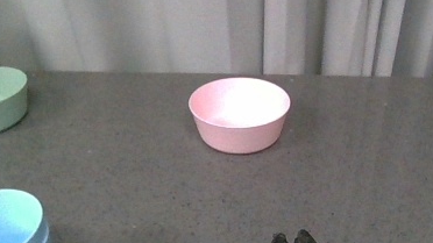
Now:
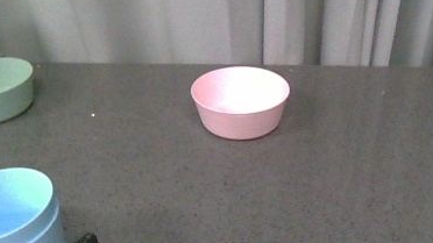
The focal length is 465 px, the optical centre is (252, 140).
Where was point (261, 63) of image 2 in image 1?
[261, 72]
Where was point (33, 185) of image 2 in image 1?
[22, 207]
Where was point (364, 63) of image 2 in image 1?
[366, 73]
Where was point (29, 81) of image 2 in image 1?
[23, 92]
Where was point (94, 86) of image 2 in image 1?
[90, 96]
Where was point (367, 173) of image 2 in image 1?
[370, 190]
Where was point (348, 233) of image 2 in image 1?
out of view
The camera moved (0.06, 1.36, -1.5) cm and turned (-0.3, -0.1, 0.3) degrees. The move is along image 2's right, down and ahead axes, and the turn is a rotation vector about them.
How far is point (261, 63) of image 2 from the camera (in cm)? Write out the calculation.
Match in image 1: (261, 72)
Lens distortion: small
With the camera's turn undone = (261, 72) rotated by (0.3, 0.1, -0.3) degrees = (261, 69)
Disparity in y = 69 - 63 = 6 px, too small to triangulate
Depth ≈ 74.9 cm
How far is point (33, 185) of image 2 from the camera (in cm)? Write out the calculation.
Match in image 1: (22, 207)
Lens distortion: small
With the camera's turn undone = (22, 207) rotated by (0.3, 0.1, -0.3) degrees = (24, 206)
Disparity in y = 206 - 185 = 21 px
Pixels from centre = 206 - 140 = 66 px
Depth = (focal length × move down - pixels from centre × move ahead) / disparity = (465 × 1.36 - 66 × (-1.5)) / 21 = (632.4 - (-99)) / 21 = 731.4 / 21 = 34.8 cm
